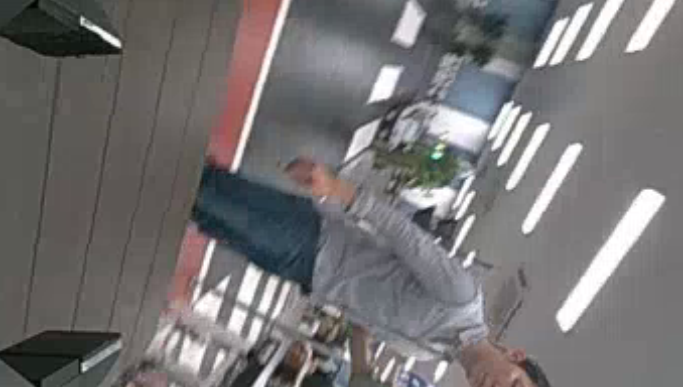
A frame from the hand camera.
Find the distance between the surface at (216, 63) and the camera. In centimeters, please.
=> approx. 70.3 centimetres
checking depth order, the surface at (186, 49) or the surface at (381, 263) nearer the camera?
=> the surface at (186, 49)
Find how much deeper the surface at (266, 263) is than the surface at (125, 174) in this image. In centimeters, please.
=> approx. 85.2 centimetres
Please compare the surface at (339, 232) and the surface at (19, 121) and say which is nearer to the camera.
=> the surface at (19, 121)
